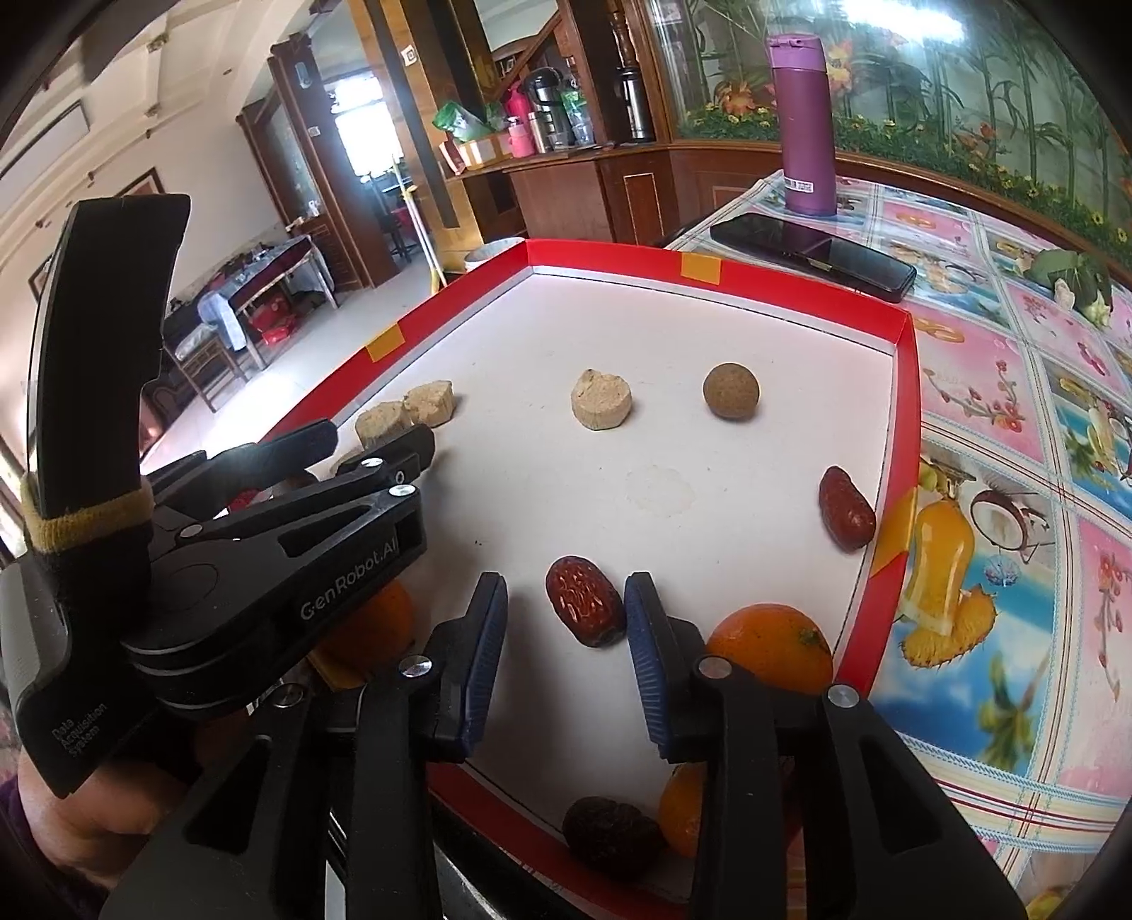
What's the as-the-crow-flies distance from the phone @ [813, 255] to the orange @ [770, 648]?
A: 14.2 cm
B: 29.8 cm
B

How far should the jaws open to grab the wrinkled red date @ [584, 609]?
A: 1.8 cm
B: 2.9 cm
A

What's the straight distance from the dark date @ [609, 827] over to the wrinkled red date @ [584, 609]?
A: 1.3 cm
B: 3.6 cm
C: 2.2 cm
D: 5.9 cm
D

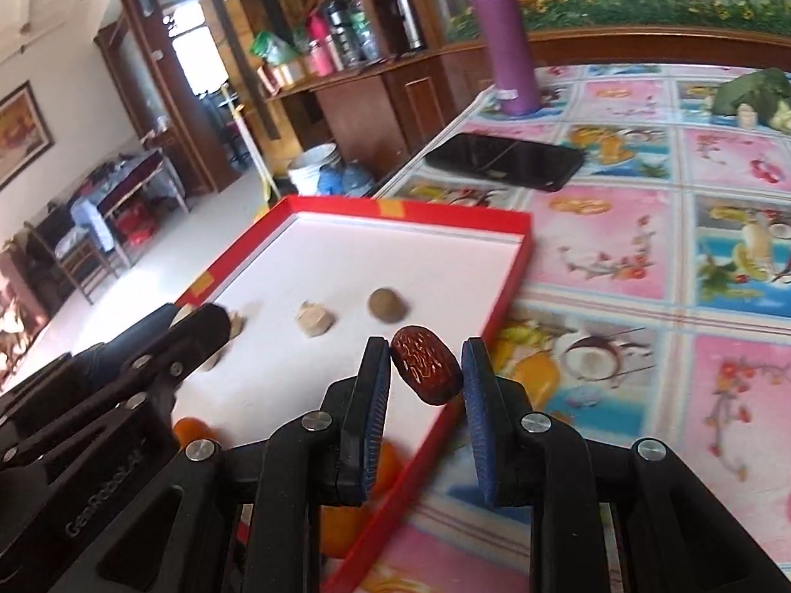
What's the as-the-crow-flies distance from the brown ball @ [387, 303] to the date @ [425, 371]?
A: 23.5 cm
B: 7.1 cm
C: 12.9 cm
C

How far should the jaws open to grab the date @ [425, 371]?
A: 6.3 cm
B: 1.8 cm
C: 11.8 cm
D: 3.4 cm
B

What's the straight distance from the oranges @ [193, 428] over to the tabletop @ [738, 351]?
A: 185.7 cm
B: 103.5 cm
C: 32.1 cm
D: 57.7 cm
C

